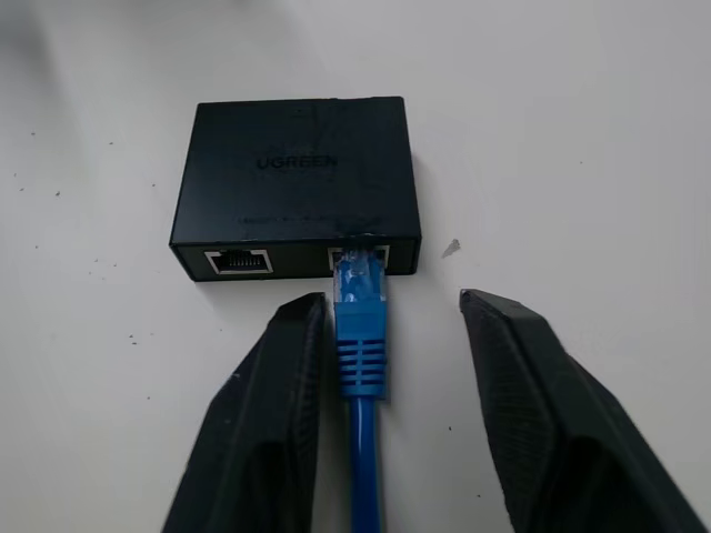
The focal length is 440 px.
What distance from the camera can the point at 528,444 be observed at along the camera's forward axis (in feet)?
0.211

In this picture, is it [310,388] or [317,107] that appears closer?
[310,388]

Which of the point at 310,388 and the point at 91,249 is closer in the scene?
the point at 310,388

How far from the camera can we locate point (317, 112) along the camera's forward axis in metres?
0.114

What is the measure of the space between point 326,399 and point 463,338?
0.119 ft

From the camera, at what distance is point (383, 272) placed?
0.335 feet

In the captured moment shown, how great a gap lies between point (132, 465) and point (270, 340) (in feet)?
0.158

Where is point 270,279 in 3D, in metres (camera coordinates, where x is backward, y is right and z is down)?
(-0.111, -0.020, 0.003)

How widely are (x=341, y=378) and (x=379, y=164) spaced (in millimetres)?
51

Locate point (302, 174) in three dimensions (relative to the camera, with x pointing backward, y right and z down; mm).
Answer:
(-105, -11, -22)

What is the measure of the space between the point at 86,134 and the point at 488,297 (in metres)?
0.130

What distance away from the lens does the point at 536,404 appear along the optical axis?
2.42 inches

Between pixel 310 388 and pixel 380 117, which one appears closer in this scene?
pixel 310 388

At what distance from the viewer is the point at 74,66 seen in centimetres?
15.0

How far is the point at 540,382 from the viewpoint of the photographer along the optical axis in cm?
6.3

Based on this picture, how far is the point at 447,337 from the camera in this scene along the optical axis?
10.6 centimetres

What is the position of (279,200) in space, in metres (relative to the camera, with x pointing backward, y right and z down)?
(-0.101, -0.016, -0.015)

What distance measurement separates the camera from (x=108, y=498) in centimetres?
8.9

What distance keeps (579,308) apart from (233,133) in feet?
0.324

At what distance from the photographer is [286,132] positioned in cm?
11.1
